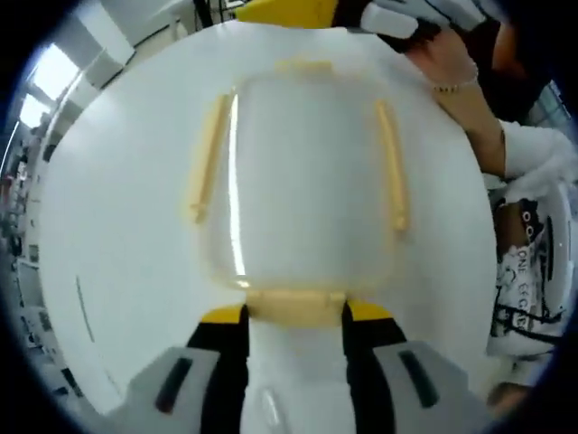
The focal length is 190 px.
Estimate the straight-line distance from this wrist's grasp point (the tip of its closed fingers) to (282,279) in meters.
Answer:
0.009

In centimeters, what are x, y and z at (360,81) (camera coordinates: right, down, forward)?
(7.0, -13.9, 15.1)

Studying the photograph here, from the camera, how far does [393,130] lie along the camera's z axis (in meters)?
0.14

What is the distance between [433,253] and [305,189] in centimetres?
11.5

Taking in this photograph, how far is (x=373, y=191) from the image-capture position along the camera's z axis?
0.13 metres

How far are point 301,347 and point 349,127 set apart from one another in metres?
0.18

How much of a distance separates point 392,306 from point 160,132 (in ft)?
0.89

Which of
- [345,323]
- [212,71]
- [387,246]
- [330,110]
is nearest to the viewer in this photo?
[345,323]

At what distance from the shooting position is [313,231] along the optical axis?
0.422ft

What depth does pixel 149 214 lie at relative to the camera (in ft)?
0.46

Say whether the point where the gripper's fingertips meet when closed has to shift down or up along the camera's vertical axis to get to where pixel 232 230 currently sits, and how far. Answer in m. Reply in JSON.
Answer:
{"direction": "up", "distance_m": 0.041}

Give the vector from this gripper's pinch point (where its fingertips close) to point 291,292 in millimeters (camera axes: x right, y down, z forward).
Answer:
(1, -4, -13)

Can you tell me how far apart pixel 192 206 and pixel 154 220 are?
1.77 inches

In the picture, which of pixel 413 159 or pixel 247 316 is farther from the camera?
pixel 413 159

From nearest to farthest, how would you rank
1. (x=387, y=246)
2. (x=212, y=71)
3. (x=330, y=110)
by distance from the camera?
(x=387, y=246)
(x=330, y=110)
(x=212, y=71)

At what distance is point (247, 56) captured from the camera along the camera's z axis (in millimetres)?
169

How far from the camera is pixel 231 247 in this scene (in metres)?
0.13

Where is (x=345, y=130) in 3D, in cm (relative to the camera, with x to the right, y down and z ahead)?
(4.3, -7.0, 14.1)

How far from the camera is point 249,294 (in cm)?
10.8

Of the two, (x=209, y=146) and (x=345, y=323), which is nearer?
(x=345, y=323)

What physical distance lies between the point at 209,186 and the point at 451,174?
0.21 metres

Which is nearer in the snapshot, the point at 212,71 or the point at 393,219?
the point at 393,219

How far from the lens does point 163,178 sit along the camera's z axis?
0.14m

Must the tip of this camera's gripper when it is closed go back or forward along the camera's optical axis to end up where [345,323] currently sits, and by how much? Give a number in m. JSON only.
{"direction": "back", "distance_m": 0.036}

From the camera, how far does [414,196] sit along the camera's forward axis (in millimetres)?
129

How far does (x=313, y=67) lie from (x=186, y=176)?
0.17 meters

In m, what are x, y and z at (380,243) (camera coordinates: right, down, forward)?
(0.062, 0.019, 0.124)
